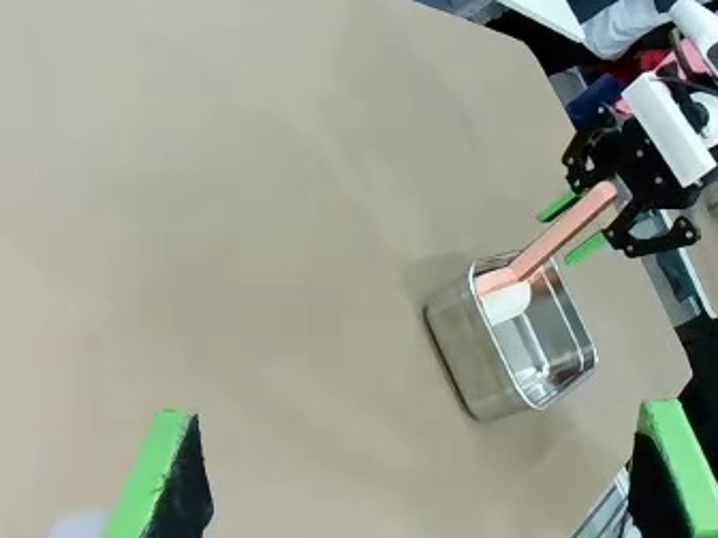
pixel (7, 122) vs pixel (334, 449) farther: pixel (334, 449)
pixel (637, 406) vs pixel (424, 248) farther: pixel (637, 406)
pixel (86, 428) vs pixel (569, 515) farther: pixel (569, 515)
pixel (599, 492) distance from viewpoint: 0.713 m
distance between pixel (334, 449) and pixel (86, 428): 0.172 m
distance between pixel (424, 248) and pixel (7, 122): 0.376 m
